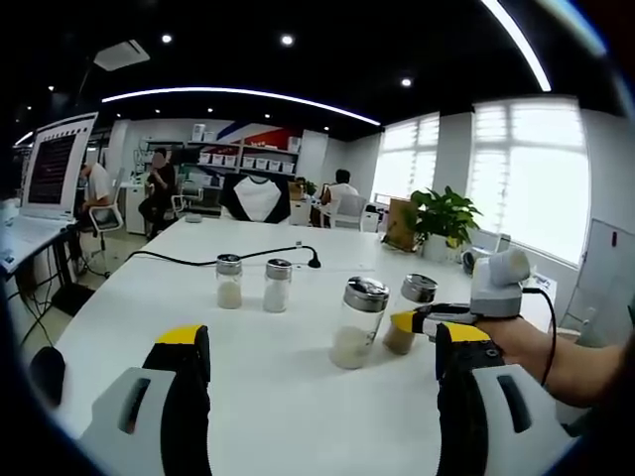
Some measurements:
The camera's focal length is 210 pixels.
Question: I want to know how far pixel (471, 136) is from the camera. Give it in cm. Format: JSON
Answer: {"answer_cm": 202.3}

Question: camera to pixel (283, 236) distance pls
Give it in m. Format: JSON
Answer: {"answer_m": 0.881}

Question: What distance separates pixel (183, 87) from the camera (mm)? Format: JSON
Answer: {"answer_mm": 2290}

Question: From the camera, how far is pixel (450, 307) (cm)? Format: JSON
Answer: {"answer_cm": 22.9}

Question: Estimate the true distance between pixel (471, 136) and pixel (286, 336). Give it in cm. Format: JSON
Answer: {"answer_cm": 303.1}

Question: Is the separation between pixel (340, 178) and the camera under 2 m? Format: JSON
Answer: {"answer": false}

